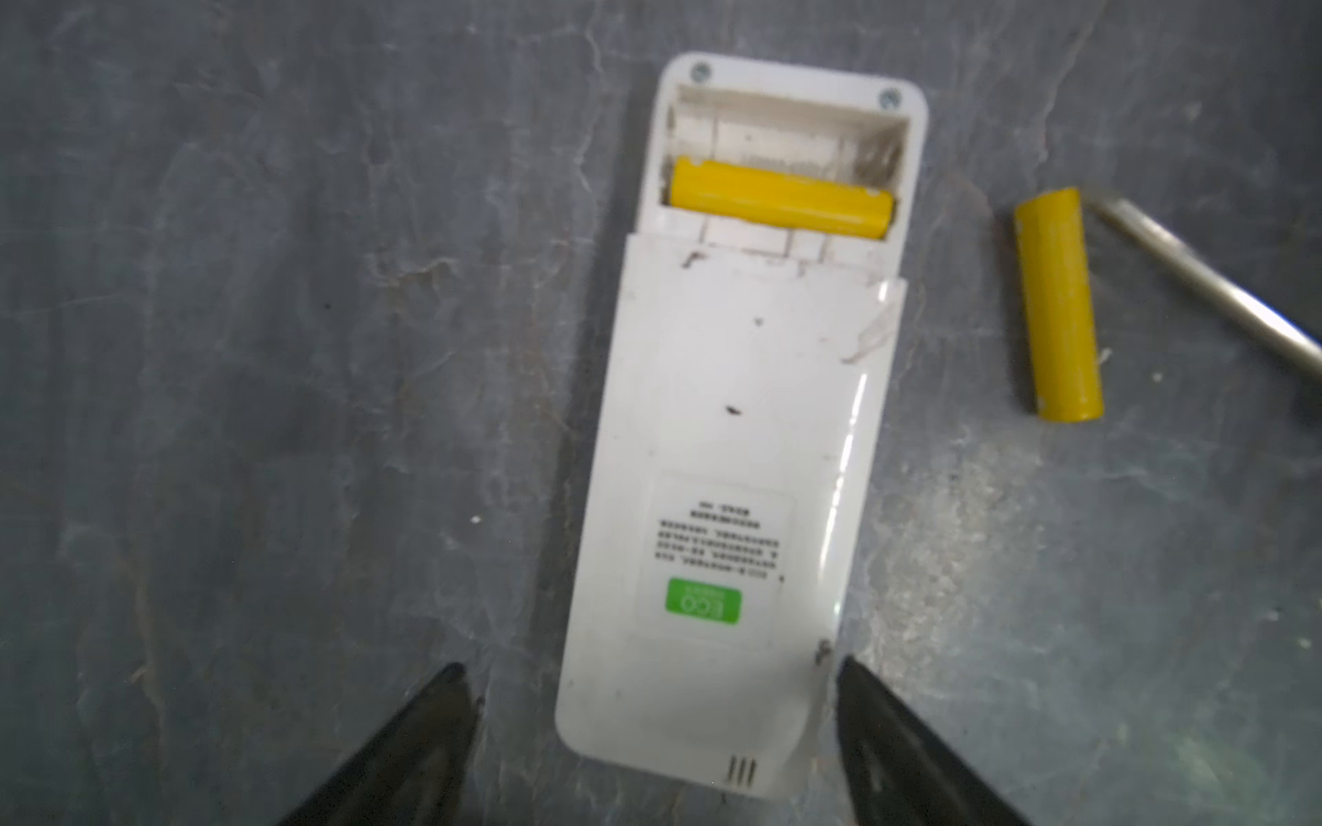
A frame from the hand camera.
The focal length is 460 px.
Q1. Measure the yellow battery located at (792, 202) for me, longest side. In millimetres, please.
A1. 42 mm or so.

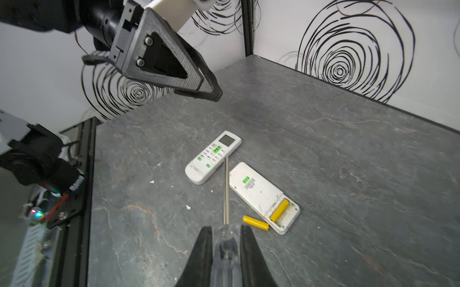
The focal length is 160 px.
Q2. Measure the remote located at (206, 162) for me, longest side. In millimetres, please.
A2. 147 mm or so.

